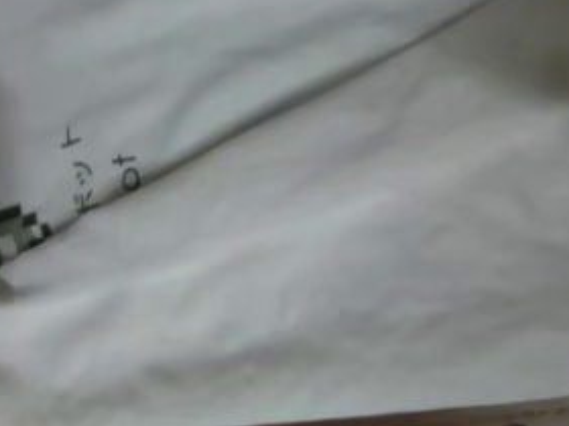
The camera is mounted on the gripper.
Prompt: Which is at a greater distance from the camera, pixel (x=208, y=90) or pixel (x=37, y=242)? Tell me briefly.
Response: Farther: pixel (x=37, y=242)

Prompt: Of pixel (x=275, y=31) and pixel (x=563, y=53), which is a longer way from the camera? Tell me briefly.
Response: Probably pixel (x=275, y=31).

Prompt: What's the z-distance of pixel (x=297, y=96) from the camera? Tell me briefly.
Response: Roughly 22.4 centimeters.

